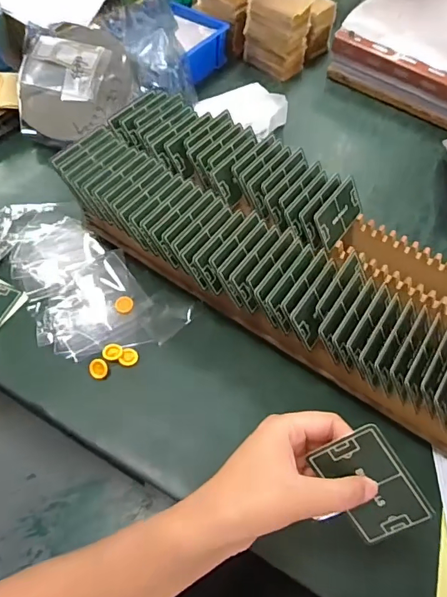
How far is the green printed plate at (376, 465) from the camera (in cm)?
29.7
